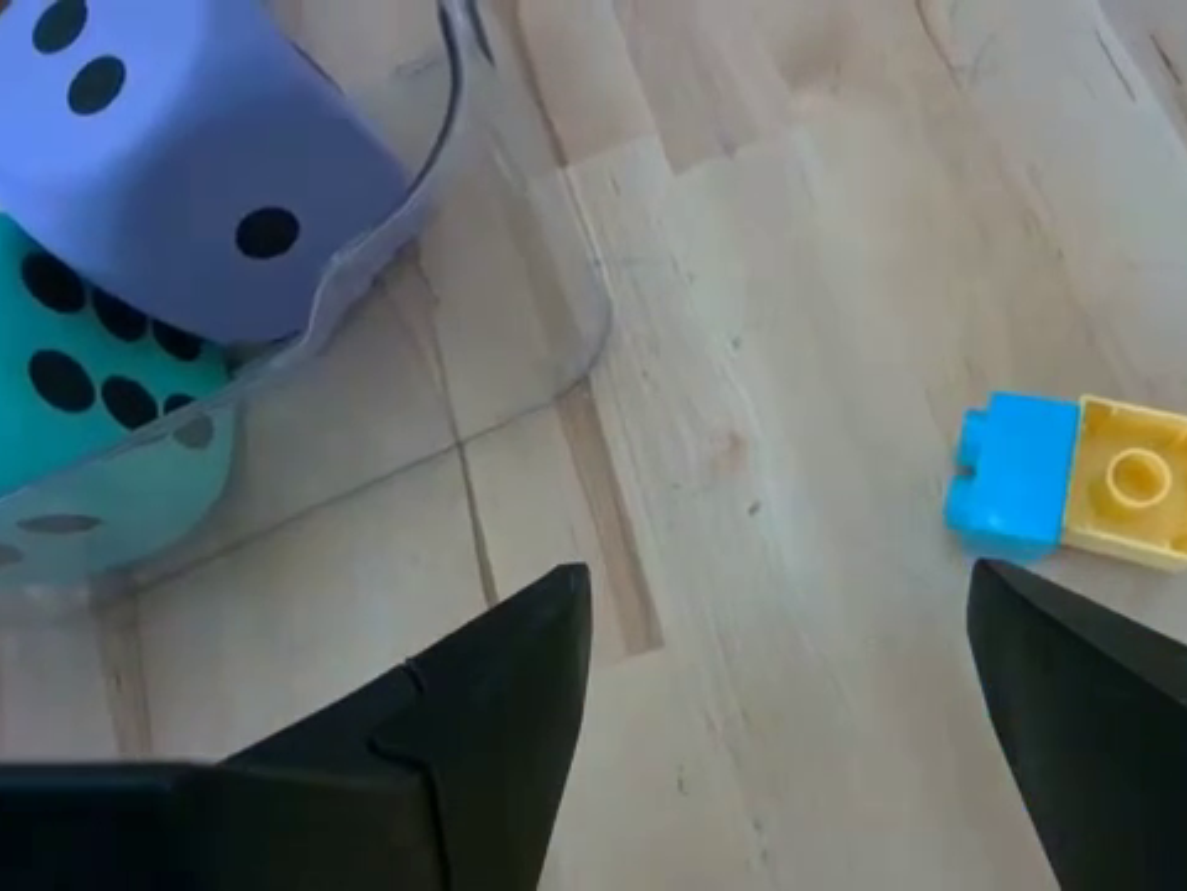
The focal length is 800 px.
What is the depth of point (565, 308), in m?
0.246
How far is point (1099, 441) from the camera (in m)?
0.181
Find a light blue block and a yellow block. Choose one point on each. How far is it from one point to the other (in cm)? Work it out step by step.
Light blue block: at (1020, 431), depth ≈ 17.6 cm
Yellow block: at (1146, 454), depth ≈ 17.7 cm
Difference across the image ≈ 2.9 cm
Depth difference = 17.7 − 17.6 = 0.1 cm
Straight-line distance = √(difference across the image² + depth difference²) = √(2.9² + 0.1²) = 2.9 cm
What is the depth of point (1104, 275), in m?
0.211
